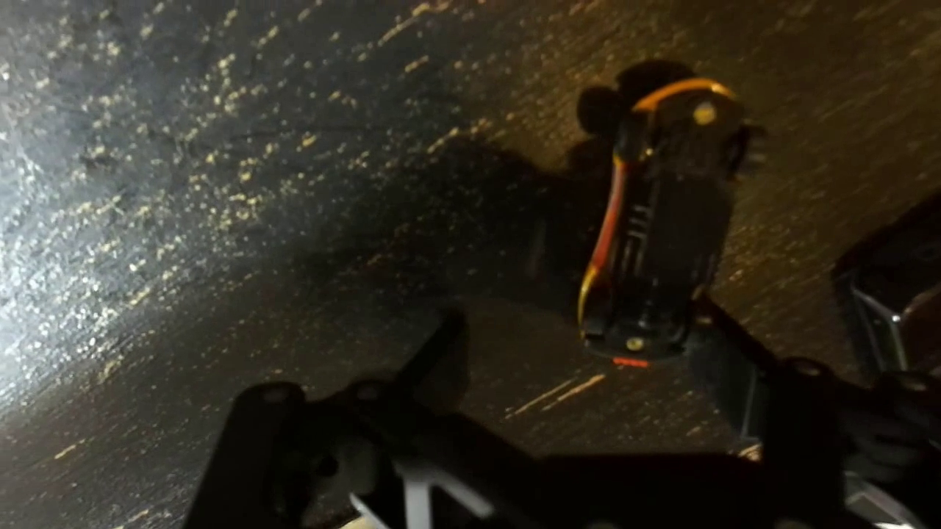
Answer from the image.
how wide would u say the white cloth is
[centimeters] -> I can't tell, because I don't see any white cloth.
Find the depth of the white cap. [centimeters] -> I can't see the white cap here.
